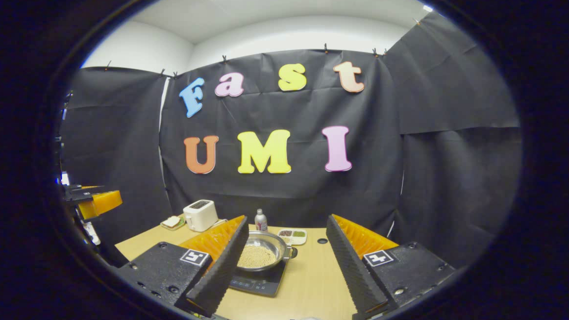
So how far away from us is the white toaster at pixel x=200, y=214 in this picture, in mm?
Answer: approximately 783 mm
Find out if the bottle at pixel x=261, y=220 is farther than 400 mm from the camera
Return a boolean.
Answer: true
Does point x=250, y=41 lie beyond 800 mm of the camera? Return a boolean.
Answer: true
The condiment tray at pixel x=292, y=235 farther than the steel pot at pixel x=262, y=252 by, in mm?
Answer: approximately 217 mm
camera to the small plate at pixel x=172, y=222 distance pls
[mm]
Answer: approximately 771 mm
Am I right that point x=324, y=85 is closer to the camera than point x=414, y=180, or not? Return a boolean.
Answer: false
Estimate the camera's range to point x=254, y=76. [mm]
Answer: approximately 1079 mm
